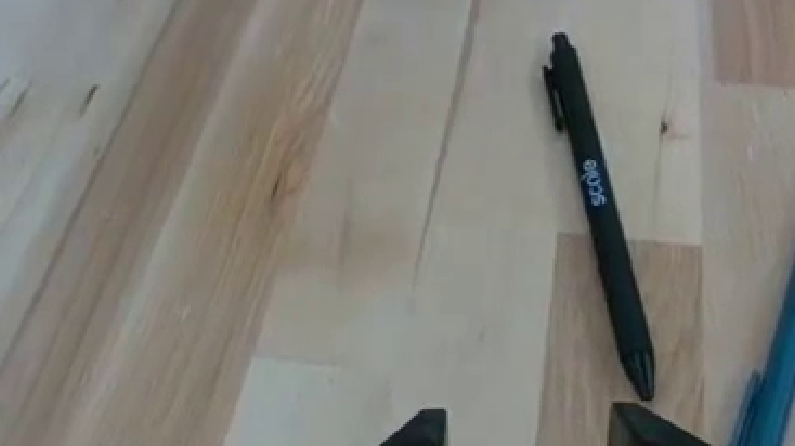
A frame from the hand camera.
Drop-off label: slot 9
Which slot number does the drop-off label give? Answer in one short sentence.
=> The drop-off label gives slot 9.
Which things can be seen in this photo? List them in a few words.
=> Black pen, blue pen-like object, wooden surface, dark gripper tips
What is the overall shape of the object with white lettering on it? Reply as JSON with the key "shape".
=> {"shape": "long and thin"}
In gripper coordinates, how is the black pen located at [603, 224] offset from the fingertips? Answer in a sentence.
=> The move is 3.5 cm to the right, 0.6 cm up and 12.4 cm forward.
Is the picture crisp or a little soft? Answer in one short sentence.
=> The picture is a little soft.
